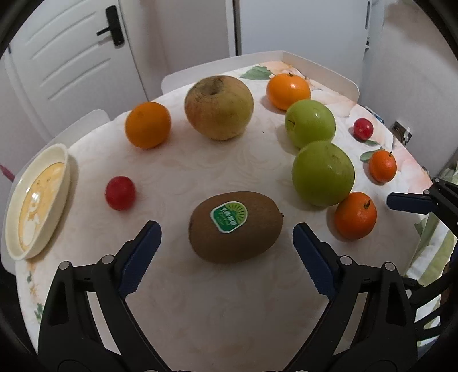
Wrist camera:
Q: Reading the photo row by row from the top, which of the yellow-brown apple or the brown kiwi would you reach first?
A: the yellow-brown apple
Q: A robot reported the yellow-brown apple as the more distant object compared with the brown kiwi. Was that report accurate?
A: yes
